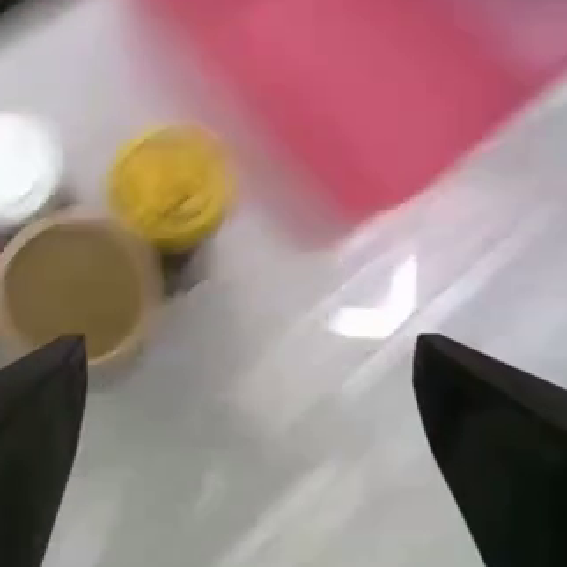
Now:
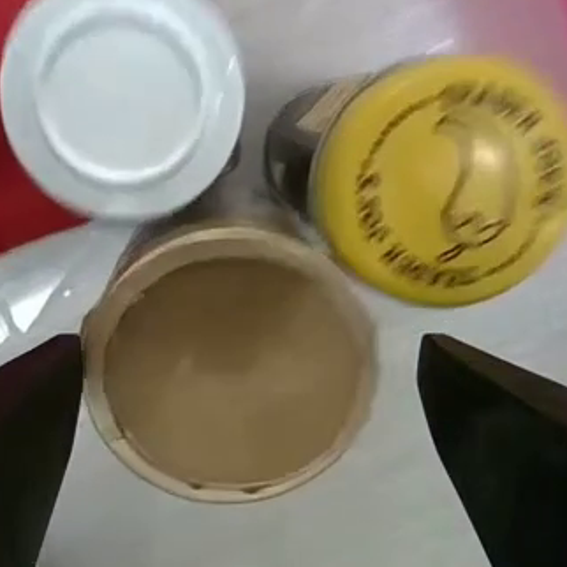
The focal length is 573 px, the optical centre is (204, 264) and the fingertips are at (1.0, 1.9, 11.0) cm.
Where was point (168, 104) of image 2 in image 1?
[20, 169]
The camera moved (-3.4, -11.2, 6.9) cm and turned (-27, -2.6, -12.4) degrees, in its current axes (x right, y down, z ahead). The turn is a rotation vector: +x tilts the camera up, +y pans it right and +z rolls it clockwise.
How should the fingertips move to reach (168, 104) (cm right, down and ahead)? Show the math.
Same point in image 1: (20, 169)
Lens distortion: small
Corrected for the turn = (20, 169) rotated by (27, 2.6, 12.4) degrees = (72, -201)
Shift in y = -201 - 104 = -305 px
Pixels from centre = -201 - 264 = -465 px
Depth = (focal length * move down - pixels from centre * move ahead) / shift = (573 * (-11.2) - (-465) * 6.9) / (-305) = (-6417.6 - (-3208.5)) / (-305) = -3209.1 / (-305) = 10.5 cm
Right of the camera = (x - centre x) * depth / focal length = (168 - 204) * 10.5 / 573 = -0.7 cm
Down from the camera = (y - centre y) * depth / focal length = (104 - 264) * 10.5 / 573 = -2.9 cm
From the fingertips = (right, down, depth) - fingertips = (-0.7, -2.9, 10.5) - (1.0, 1.9, 11.0) = (-1.7, -4.8, -0.5) cm
Would the fingertips close on that exact spot? no
